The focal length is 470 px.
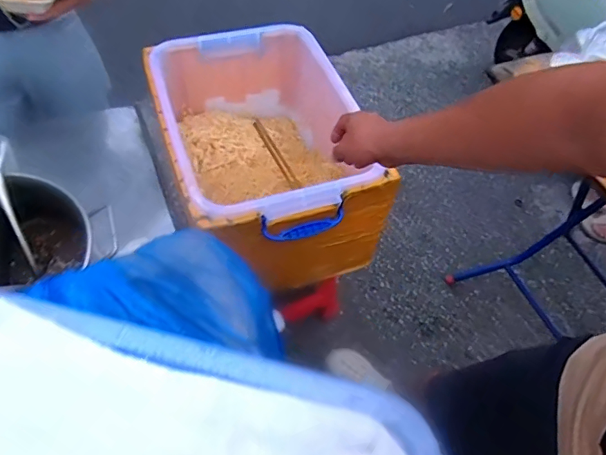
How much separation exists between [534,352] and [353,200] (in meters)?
0.381

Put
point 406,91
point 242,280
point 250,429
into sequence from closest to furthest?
point 250,429, point 242,280, point 406,91

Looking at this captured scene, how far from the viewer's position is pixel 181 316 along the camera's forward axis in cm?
49.3

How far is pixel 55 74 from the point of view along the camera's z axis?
1125 mm

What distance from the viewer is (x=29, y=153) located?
3.896ft

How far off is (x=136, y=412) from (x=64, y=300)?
0.148 metres

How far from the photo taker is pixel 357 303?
155.7 centimetres

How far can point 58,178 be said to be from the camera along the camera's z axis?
3.992ft

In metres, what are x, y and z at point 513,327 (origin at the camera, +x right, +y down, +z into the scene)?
(0.708, 0.336, 1.592)

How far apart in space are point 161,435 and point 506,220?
1.752 meters

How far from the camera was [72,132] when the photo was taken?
120.9 cm

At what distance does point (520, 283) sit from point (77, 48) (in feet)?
4.969

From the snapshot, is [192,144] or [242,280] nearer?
[242,280]

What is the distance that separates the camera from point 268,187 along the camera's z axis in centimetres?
96.1

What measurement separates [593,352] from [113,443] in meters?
0.512

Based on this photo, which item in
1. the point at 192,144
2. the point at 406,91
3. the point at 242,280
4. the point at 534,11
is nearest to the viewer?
the point at 242,280

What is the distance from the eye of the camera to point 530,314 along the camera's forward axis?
5.266ft

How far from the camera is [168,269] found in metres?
0.513

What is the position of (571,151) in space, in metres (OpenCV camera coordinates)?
(0.230, -0.065, 0.406)

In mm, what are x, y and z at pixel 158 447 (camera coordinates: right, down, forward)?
(-119, 181, 390)

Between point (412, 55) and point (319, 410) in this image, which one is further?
point (412, 55)

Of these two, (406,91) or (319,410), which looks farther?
(406,91)

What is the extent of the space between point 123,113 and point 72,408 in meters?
0.873
